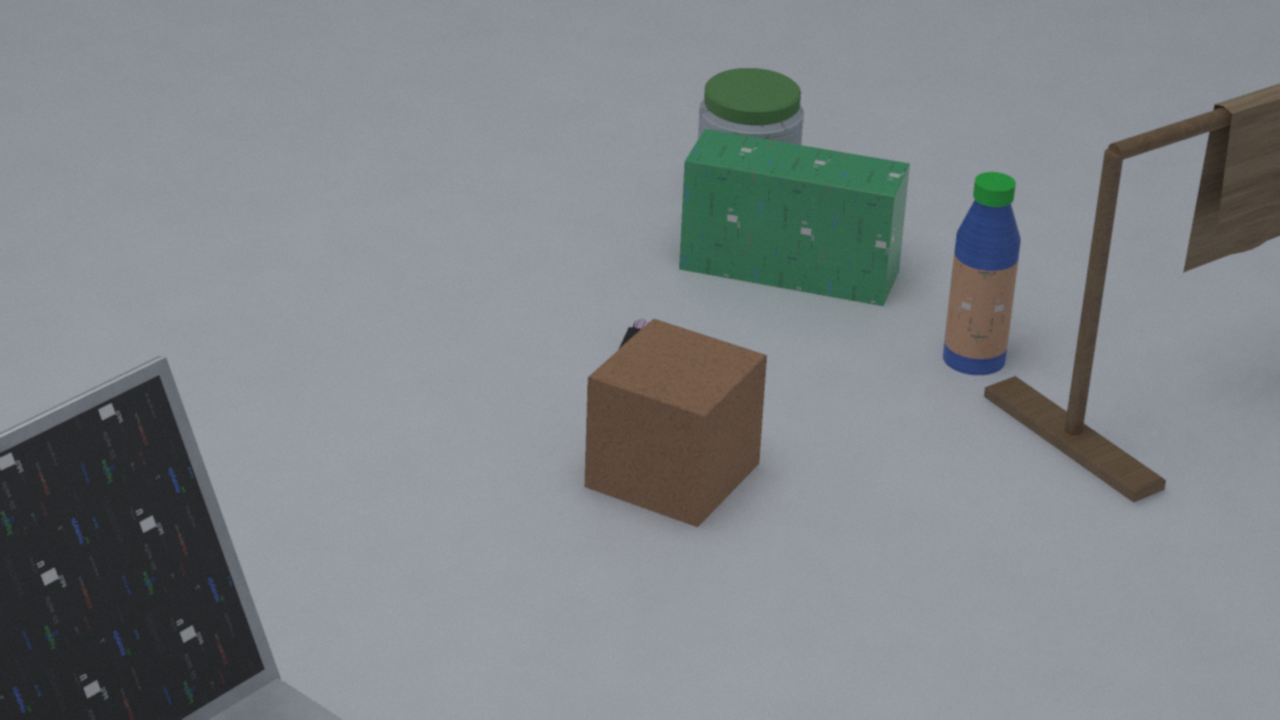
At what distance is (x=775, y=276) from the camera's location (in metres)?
2.106

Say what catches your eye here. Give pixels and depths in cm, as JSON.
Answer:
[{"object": "box", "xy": [793, 216], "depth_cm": 207.4}]

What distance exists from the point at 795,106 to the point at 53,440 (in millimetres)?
799

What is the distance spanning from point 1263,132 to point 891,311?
1.114 feet

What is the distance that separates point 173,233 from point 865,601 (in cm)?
69.7

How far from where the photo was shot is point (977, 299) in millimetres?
1977

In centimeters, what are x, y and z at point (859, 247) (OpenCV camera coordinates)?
(17.0, -8.7, 207.1)

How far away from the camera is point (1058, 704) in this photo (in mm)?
1686

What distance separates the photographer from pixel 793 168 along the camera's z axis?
2.072 meters

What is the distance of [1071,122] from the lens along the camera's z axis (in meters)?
2.375

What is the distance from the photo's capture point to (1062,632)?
174.9cm

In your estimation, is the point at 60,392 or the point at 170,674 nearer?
the point at 170,674

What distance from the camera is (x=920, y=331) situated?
2.063m

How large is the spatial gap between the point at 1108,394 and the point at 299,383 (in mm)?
600

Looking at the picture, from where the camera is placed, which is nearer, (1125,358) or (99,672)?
(99,672)

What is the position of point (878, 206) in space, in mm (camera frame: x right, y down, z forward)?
(182, -117, 2048)

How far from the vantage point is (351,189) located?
222.3cm

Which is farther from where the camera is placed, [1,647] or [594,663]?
[594,663]
